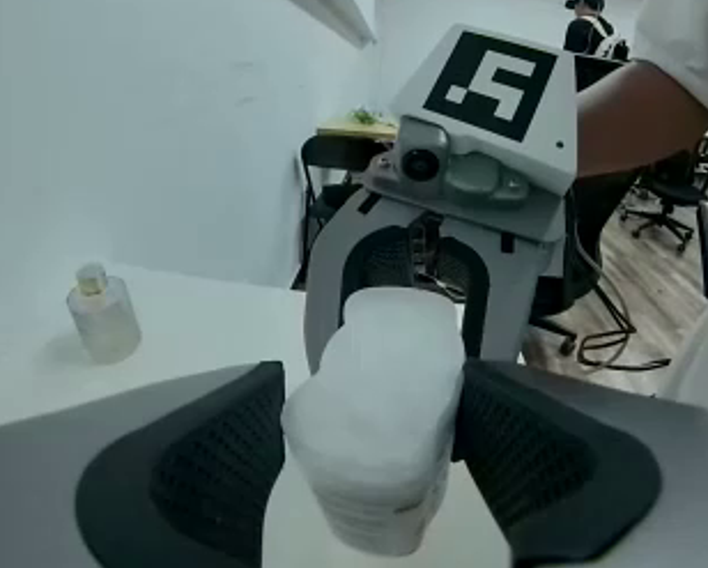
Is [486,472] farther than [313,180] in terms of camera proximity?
No

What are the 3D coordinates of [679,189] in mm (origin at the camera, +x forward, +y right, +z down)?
(1972, 2473, -560)

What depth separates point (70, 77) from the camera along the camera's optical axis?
1.095 ft

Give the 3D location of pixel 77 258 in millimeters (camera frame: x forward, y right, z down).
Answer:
(431, -394, -15)

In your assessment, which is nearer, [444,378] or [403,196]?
[444,378]

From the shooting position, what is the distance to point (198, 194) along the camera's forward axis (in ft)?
2.429

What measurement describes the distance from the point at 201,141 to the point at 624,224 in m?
3.362

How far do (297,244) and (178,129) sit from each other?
3.573ft

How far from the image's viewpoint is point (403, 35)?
3.420 meters

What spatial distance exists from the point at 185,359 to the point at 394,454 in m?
0.356

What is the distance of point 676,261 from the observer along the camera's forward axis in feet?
6.953

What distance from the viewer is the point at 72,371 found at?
0.339m

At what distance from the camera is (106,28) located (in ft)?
1.178

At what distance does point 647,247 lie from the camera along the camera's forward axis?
228.9 centimetres

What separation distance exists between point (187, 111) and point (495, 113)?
0.698 meters

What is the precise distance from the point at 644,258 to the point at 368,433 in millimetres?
2987

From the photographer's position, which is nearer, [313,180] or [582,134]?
[582,134]

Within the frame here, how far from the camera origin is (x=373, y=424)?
94 millimetres

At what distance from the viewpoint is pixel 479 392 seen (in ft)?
0.301

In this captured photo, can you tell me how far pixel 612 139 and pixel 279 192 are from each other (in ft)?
4.039

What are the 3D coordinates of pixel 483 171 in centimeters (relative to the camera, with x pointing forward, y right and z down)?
(14.9, 6.1, -5.1)

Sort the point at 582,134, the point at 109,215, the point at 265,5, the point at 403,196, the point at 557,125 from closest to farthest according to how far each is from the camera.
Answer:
the point at 557,125
the point at 403,196
the point at 582,134
the point at 109,215
the point at 265,5

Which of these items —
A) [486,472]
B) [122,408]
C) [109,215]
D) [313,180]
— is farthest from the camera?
[313,180]
